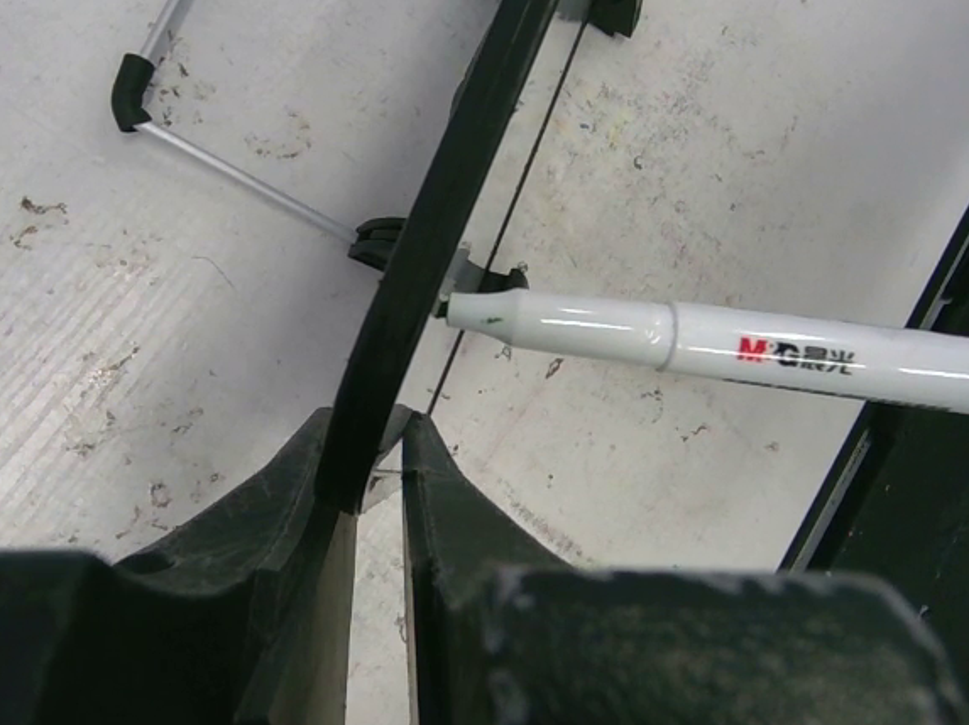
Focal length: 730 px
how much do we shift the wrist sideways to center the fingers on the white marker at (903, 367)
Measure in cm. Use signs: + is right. 7.1
